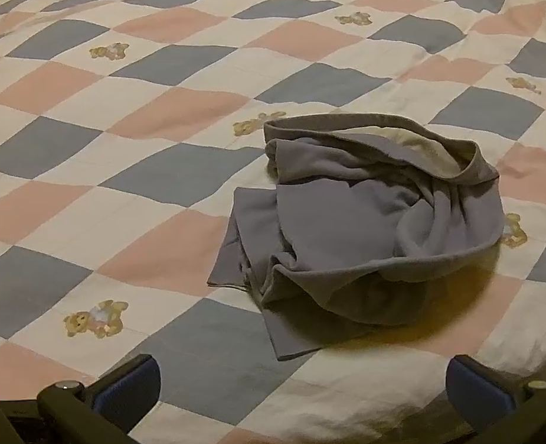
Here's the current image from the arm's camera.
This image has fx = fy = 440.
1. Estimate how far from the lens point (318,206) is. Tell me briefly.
Point (318,206) sits 19.1 in from the camera.
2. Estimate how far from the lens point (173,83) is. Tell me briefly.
Point (173,83) sits 27.7 in from the camera.
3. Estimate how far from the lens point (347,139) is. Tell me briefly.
Point (347,139) sits 20.5 in from the camera.
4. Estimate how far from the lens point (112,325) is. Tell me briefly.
Point (112,325) sits 17.0 in from the camera.
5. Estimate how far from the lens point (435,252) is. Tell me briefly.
Point (435,252) sits 17.8 in from the camera.
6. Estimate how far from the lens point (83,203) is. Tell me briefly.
Point (83,203) sits 21.8 in from the camera.
